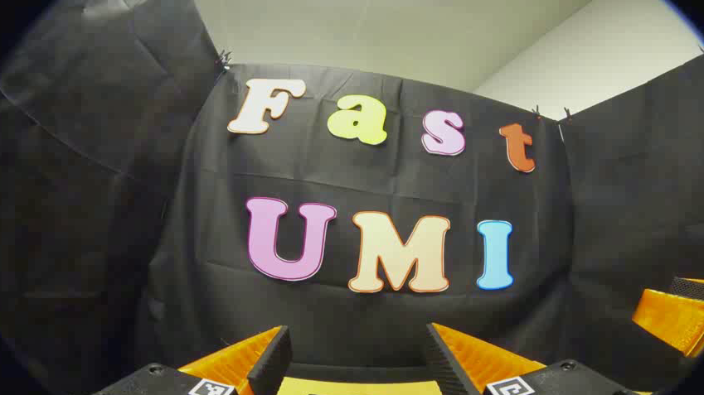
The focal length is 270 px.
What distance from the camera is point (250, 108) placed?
3.219 ft

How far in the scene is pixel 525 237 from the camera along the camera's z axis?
2.550 ft

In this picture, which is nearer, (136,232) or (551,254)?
(136,232)

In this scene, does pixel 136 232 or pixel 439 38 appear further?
pixel 439 38

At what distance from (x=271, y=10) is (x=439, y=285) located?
2509mm

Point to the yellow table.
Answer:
[385,392]

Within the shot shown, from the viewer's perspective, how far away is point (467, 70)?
7.098 ft

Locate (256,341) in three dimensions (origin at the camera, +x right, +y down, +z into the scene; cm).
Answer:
(-5.1, 8.6, 11.3)

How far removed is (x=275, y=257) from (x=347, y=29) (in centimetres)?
216.9

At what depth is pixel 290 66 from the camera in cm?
107.0

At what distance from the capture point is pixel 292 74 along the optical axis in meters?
1.048

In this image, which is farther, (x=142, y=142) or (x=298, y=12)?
(x=298, y=12)

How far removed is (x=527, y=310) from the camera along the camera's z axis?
0.680m

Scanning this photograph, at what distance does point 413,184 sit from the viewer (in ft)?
2.832

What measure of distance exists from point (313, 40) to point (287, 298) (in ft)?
7.747

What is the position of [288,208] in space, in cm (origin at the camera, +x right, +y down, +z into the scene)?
(-20.4, 3.9, 83.0)

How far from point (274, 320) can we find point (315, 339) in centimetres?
14.6

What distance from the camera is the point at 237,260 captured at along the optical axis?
30.86 inches
